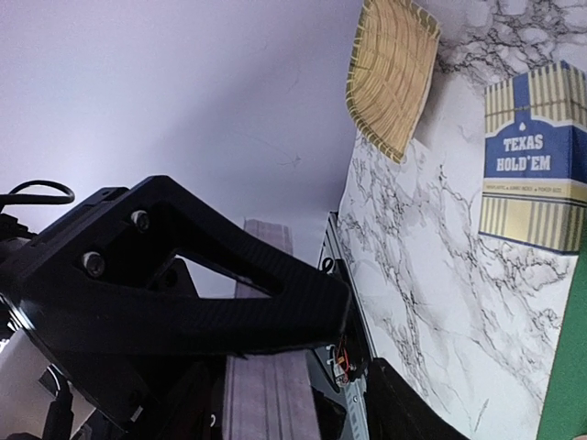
Which one is less deep in the scene, the surface at (100, 218) or the surface at (522, 178)? Reply in plain English.
In the comparison between the surface at (100, 218) and the surface at (522, 178), the closer to the camera is the surface at (100, 218).
What's the depth to the surface at (59, 277)? Reply in plain English.
Judging by eye, the surface at (59, 277) is 0.061 metres from the camera.
Let me know the depth of the surface at (484, 229). Reply in plain English.
The depth at the surface at (484, 229) is 0.158 metres.
I'd like to know which is nearer the camera: the surface at (530, 176) or the surface at (487, 379). Reply in plain English.
Measured from the camera, the closer of the surface at (530, 176) and the surface at (487, 379) is the surface at (530, 176).
Compute the depth of the surface at (508, 249) in camera coordinates. Reply in plain English.
The surface at (508, 249) is at a depth of 0.158 metres.
Taking depth into account, what's the distance between the surface at (487, 379) and the surface at (484, 229)? Reply in plain English.
Going straight from the surface at (487, 379) to the surface at (484, 229) covers 0.098 metres.
